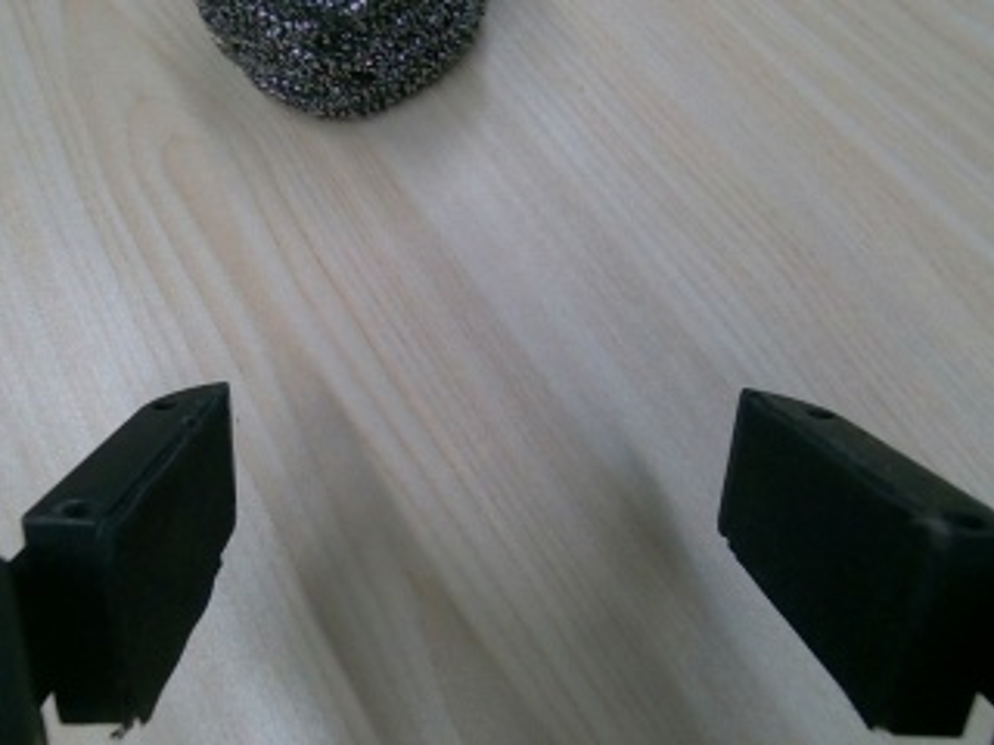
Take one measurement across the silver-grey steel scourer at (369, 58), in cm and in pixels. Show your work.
Actual span ≈ 4.6 cm
Endpoints: (231, 58), (458, 58)
Span in the image = 458 - 231 = 227 px
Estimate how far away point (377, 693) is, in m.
0.115
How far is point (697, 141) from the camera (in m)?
0.138
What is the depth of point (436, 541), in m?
0.121
